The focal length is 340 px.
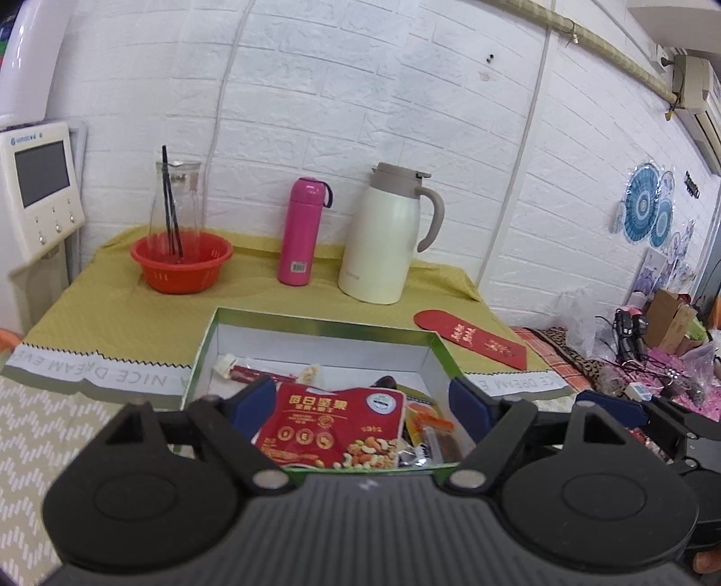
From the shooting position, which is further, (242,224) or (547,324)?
(547,324)

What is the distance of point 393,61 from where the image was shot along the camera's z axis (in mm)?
541

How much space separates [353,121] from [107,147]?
1.649 ft

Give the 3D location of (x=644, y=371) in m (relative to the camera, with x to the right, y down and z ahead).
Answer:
(0.915, 0.238, 0.830)

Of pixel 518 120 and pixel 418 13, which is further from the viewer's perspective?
pixel 518 120

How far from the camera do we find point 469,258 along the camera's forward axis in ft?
2.65

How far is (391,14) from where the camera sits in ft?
1.60

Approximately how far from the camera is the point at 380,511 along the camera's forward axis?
5.1cm

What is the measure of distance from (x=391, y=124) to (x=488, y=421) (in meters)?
0.64

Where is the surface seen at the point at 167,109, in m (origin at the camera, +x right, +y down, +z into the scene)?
(-0.380, -0.355, 0.466)

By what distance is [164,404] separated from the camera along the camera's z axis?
288 mm

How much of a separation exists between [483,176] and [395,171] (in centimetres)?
27.1

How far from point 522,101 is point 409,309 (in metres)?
0.57

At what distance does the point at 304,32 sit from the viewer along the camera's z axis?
1.544 ft

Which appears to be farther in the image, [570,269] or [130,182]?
[570,269]

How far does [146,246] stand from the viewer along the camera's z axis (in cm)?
47.9

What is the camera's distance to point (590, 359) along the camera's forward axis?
0.82 meters
